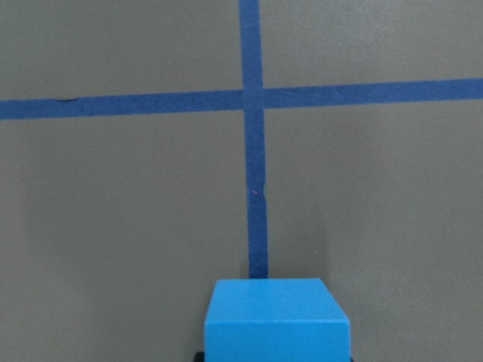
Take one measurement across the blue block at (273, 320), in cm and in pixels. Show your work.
Physical size ≈ 5.0 cm
Edge pixels: (205, 320), (348, 320)
Size in the image = 348 - 205 = 143 px
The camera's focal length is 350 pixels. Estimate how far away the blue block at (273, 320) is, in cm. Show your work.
Depth = focal length × physical size / size in the image = 350 × 5.0 / 143 = 12.2 cm
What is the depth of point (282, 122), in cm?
17.6
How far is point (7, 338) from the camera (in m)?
0.187
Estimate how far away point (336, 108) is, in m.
0.174
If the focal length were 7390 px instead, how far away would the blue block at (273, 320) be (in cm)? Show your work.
Depth = focal length × physical size / size in the image = 7390 × 5.0 / 143 = 258.4 cm
